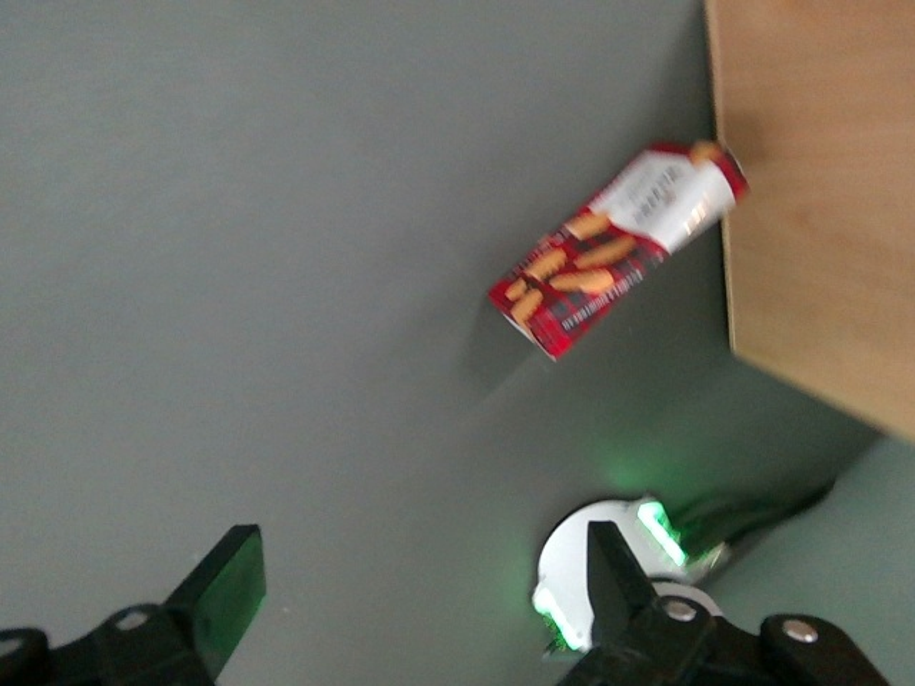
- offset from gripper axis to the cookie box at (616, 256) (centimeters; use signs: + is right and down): 13.7, -8.0
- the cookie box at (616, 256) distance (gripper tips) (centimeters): 33.2
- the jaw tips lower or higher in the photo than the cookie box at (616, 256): lower
